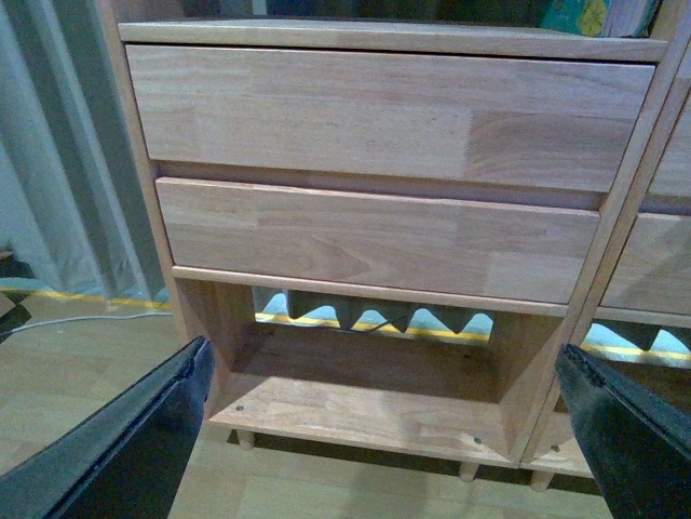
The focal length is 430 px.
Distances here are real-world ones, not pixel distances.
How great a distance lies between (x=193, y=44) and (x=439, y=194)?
31.8 centimetres

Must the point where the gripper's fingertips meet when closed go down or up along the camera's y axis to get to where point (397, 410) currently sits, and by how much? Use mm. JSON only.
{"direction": "down", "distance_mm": 254}

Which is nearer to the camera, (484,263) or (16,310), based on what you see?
(484,263)

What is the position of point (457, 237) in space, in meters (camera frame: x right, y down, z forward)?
(0.136, -0.035, 0.525)

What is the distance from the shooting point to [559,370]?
0.334 ft

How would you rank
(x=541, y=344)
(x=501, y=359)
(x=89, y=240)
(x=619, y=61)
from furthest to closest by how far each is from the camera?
(x=89, y=240), (x=501, y=359), (x=541, y=344), (x=619, y=61)

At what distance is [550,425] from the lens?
793mm

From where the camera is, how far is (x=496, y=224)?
0.51m

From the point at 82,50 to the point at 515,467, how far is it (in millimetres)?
1171

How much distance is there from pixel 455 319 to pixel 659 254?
55.4cm

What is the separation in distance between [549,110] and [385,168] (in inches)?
6.95

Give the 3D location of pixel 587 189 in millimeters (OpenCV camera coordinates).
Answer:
(269, -84, 474)

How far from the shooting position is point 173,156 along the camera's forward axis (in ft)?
1.72

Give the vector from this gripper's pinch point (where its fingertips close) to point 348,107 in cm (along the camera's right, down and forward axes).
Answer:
(-0.6, -19.1, 35.9)

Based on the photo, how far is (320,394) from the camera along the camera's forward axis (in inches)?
33.74

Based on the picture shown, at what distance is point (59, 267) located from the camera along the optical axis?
124.4 centimetres

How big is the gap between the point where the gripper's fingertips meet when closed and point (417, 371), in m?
0.85

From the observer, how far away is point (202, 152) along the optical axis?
20.36 inches

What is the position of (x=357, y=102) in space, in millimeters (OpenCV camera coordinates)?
(13, -173, 457)

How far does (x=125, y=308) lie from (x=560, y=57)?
4.078ft

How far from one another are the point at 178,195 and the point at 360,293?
27.0 cm

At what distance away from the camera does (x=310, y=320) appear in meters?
1.12

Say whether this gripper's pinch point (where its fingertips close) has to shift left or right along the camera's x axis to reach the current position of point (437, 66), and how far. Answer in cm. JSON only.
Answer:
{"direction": "right", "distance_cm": 8.3}

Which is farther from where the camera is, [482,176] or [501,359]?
[501,359]

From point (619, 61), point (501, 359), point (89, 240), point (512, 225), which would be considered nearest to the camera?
point (619, 61)

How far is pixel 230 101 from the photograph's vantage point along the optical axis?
1.566ft

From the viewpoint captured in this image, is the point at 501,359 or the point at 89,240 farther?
the point at 89,240
